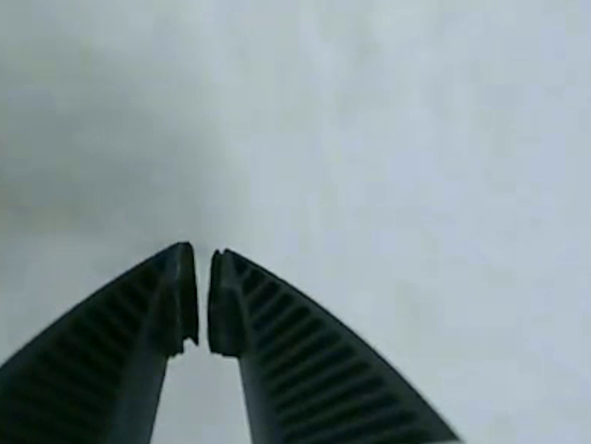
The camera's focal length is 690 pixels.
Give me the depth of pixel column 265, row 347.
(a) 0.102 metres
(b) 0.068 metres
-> a
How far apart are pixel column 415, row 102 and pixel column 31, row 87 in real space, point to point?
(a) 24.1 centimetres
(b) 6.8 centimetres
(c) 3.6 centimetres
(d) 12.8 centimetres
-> b
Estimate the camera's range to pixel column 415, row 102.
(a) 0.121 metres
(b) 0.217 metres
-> a
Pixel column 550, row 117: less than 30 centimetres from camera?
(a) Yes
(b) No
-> a
